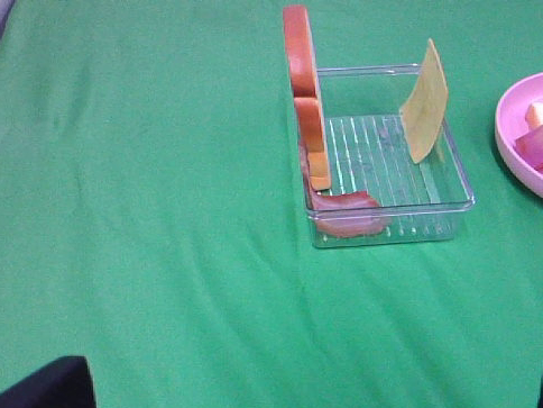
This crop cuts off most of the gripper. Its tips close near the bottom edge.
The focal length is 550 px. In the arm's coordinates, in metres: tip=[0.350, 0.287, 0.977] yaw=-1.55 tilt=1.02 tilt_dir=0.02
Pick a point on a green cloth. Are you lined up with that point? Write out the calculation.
Green cloth: at (294, 390)
Going straight down, the gripper lands: below the picture
Error right in the picture ~ -0.008 m
Error up in the picture ~ 0.105 m
Picture right, in the arm's axes = (cos(yaw), sin(yaw)) = (cos(-1.55), sin(-1.55)) = (0.021, -1.000)
Picture up, in the arm's axes = (-sin(yaw), cos(yaw)) = (1.000, 0.021)
Move = error right * picture right + error up * picture up = -0.008 * (0.021, -1.000) + 0.105 * (1.000, 0.021) = (0.105, 0.010) m
Goal = tip + move = (0.350, 0.287) + (0.105, 0.010) = (0.455, 0.297) m
Length of the move = sqrt(0.105**2 + 0.010**2) = 0.105 m
Lined up (within 0.02 m)? 0.105 >= 0.02, so no
